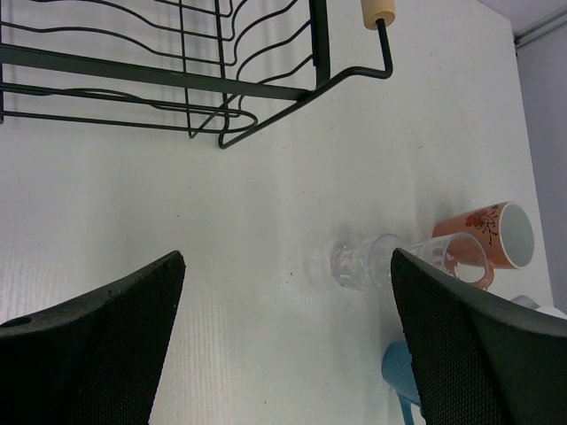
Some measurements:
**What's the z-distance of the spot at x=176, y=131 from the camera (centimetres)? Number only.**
32.4

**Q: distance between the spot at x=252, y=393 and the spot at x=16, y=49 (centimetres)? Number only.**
30.9

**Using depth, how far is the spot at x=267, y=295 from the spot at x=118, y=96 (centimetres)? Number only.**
22.9

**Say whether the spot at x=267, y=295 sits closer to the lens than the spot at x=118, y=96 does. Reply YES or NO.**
NO

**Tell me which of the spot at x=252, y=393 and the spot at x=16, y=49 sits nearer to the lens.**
spot at x=16, y=49

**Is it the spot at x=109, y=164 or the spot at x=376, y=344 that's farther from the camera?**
spot at x=376, y=344

